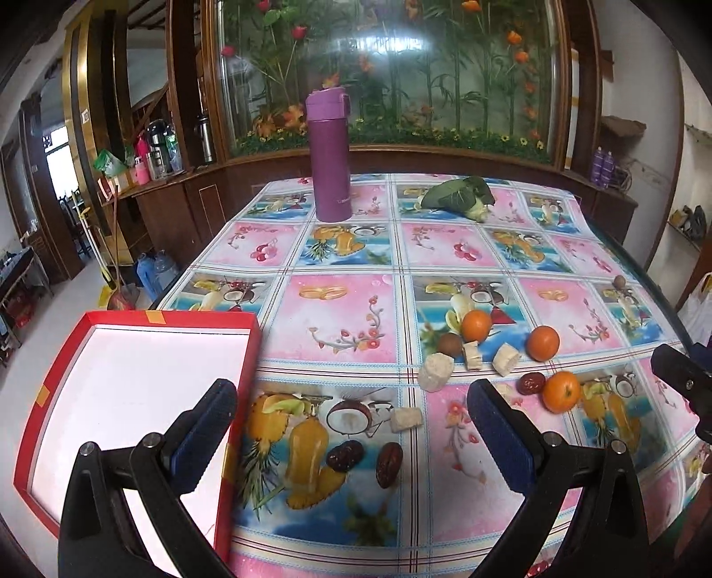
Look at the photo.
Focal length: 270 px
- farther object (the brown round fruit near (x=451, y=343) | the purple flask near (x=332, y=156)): The purple flask
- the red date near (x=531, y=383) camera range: 186 mm
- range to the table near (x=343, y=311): 283 mm
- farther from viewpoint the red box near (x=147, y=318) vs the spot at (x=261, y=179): The spot at (x=261, y=179)
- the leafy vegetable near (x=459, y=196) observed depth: 440 mm
